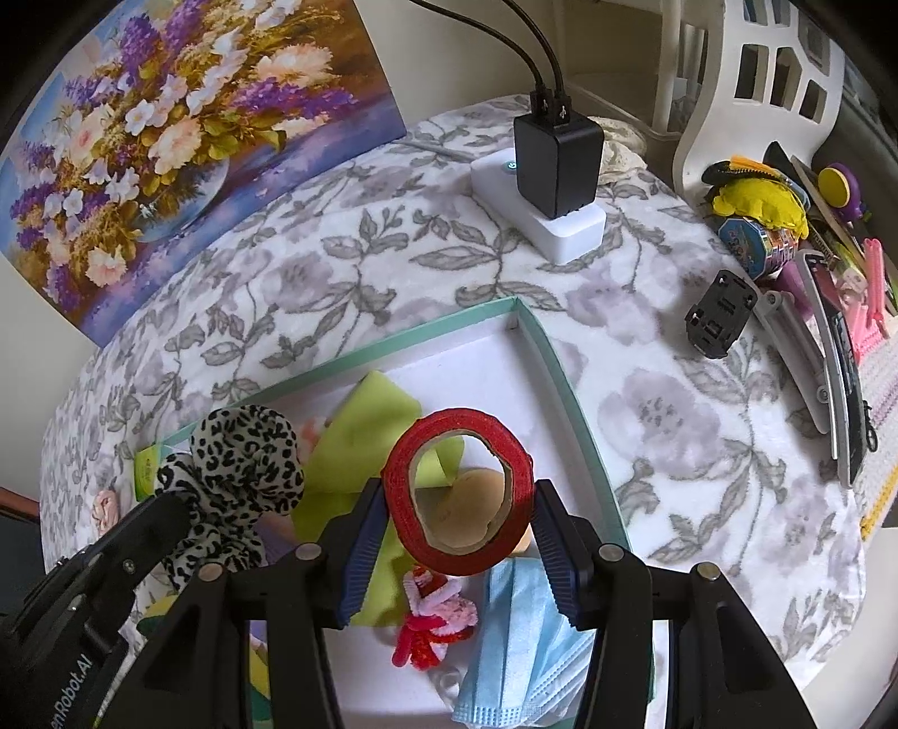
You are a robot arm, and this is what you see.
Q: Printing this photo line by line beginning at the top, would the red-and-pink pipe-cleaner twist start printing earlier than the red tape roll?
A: no
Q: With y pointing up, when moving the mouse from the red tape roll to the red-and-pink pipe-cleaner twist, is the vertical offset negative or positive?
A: negative
